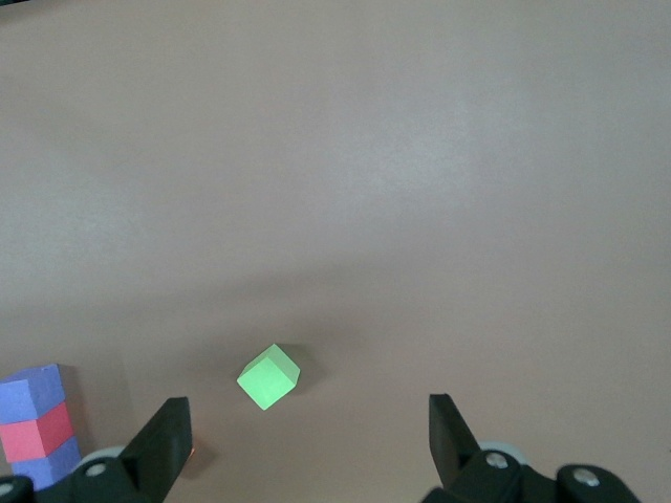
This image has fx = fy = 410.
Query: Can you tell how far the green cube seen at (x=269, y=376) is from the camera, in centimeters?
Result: 56.7 cm
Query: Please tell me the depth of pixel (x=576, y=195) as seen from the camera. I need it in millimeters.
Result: 581 mm
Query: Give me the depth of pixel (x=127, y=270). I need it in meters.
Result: 0.622 m
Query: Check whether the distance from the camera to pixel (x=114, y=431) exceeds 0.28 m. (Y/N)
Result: Y
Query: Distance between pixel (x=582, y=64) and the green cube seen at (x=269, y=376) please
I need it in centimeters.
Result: 61.7 cm
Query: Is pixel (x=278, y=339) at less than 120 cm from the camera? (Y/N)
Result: Y
